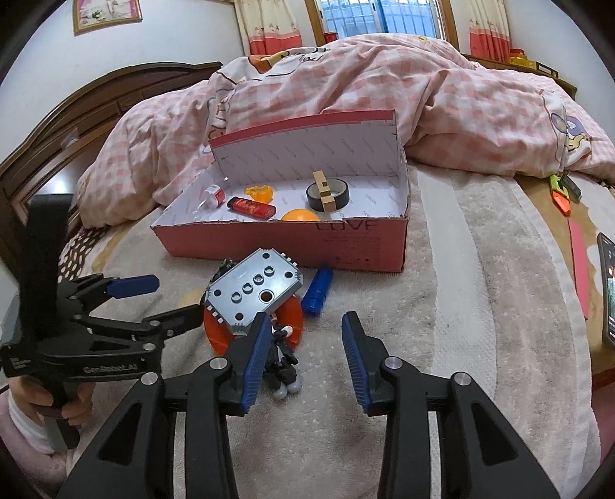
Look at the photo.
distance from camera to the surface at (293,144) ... 29.1cm.
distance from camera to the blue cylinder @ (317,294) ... 16.6cm.
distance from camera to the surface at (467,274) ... 15.9cm.
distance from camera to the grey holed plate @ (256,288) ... 15.4cm.
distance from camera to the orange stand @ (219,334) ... 14.8cm.
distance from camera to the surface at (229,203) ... 30.1cm.
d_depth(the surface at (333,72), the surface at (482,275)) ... 10.8cm.
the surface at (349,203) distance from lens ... 25.7cm.
